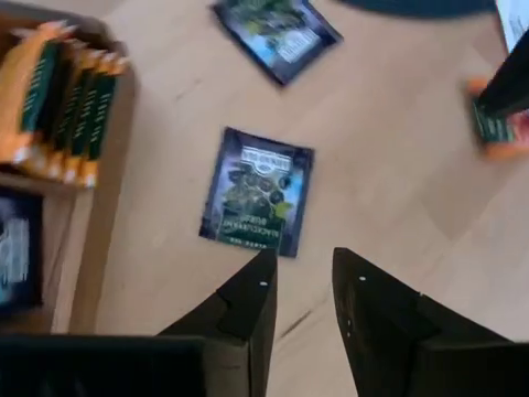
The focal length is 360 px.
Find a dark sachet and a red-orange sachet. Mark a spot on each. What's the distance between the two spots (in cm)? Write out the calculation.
Dark sachet: pixel (257, 190), depth ≈ 23.6 cm
Red-orange sachet: pixel (514, 126), depth ≈ 27.3 cm
Gap across the image ≈ 20.4 cm
Depth gap = 27.3 - 23.6 = 3.7 cm
Total distance = sqrt(gap across the image^2 + depth gap^2) = sqrt(20.4^2 + 3.7^2) = 20.7 cm
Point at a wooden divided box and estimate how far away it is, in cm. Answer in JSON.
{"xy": [109, 143], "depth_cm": 17.5}
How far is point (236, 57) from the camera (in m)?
0.249
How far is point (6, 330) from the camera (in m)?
0.185
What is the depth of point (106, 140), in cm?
16.8
